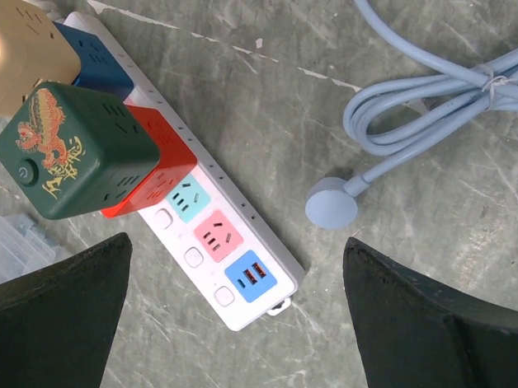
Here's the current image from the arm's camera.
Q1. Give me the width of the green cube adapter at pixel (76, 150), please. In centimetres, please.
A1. Looks like 7.4 centimetres.

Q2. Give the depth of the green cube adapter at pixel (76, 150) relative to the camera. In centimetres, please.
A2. Around 17.6 centimetres.

